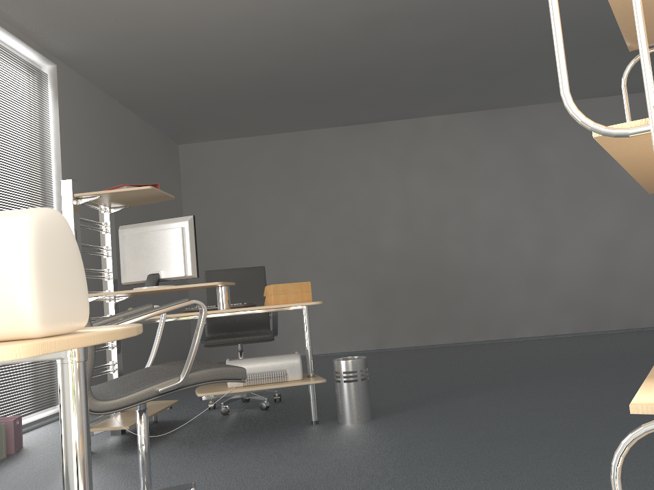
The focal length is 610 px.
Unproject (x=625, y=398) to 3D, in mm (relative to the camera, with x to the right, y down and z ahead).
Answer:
(1764, 908, 3590)

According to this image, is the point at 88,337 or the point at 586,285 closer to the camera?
the point at 88,337

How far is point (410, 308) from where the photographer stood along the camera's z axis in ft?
25.6

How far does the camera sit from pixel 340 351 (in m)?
7.85

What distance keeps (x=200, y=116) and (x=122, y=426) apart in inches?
178

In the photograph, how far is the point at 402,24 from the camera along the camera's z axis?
5127 millimetres

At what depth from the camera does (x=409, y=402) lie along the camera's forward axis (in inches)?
161

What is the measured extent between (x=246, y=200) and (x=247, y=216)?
0.21 meters

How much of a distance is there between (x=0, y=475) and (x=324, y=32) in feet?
13.0

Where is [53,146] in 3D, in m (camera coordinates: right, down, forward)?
(-2.31, -0.83, 5.13)

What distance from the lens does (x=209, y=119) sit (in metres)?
7.27

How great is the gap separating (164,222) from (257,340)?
1.11 meters

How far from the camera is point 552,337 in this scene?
7578 mm

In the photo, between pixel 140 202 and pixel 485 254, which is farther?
pixel 485 254

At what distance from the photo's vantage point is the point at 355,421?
357 centimetres

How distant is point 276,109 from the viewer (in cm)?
712

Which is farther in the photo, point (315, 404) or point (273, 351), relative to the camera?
point (273, 351)

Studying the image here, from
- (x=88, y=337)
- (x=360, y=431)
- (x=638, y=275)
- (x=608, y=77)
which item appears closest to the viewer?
(x=88, y=337)

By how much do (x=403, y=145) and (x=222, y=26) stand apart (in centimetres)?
364

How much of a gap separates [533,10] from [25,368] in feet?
16.2

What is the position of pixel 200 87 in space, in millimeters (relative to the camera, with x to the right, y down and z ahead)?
(-1292, -1610, 6180)

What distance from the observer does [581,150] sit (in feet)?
25.4

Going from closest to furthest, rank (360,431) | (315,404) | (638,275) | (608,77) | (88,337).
(88,337) → (360,431) → (315,404) → (608,77) → (638,275)
